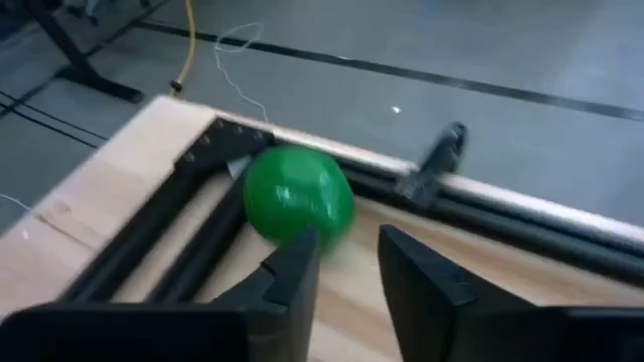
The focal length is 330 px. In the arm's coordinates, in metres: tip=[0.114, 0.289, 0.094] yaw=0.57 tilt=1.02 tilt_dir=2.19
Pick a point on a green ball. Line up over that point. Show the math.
Green ball: pixel (298, 194)
Where the gripper would land: (358, 330)
Error right in the picture ≈ -0.032 m
Error up in the picture ≈ 0.065 m
Picture right, in the arm's axes = (cos(yaw), sin(yaw)) = (cos(0.57), sin(0.57)) = (0.842, 0.540)
Picture up, in the arm's axes = (-sin(yaw), cos(yaw)) = (-0.540, 0.842)
Move = error right × picture right + error up × picture up = -0.032 × (0.842, 0.540) + 0.065 × (-0.540, 0.842) = (-0.062, 0.037) m
New position = tip + move = (0.114, 0.289) + (-0.062, 0.037) = (0.052, 0.326) m
Length of the move = √((-0.062)² + 0.037²) = 0.072 m
Lined up to begin with (within 0.02 m)? 0.072 ≥ 0.02, so no
